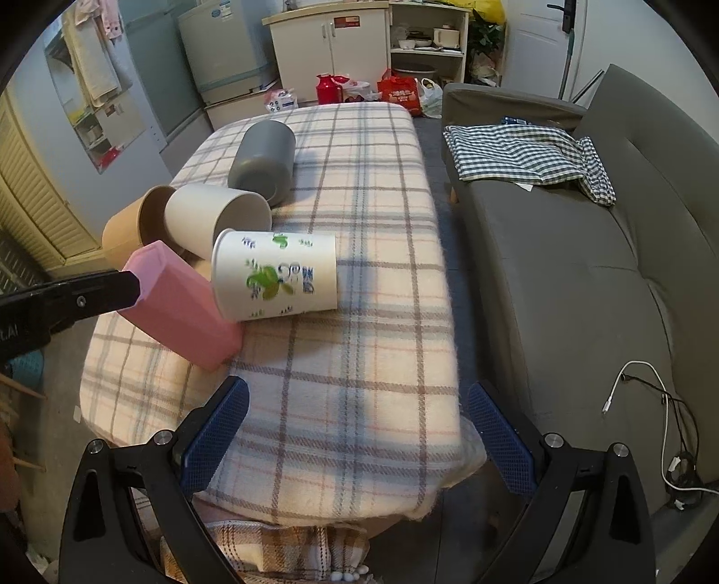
1. please estimate depth for the printed white paper cup near 277,280
[A] 16.5 centimeters [B] 8.5 centimeters
[A]
2. Distance from camera: which is greater, pixel 588,224 or pixel 373,64?
[A] pixel 373,64 [B] pixel 588,224
[A]
3. How far off is pixel 132,317 from whoever took this picture?
[A] 5.9 centimeters [B] 12.0 centimeters
[B]
